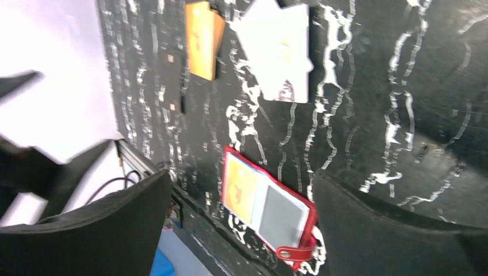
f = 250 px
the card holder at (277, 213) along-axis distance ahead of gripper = 0.045 m
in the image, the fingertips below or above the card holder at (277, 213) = above
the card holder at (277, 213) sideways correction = 0.042 m right
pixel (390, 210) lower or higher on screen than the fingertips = lower
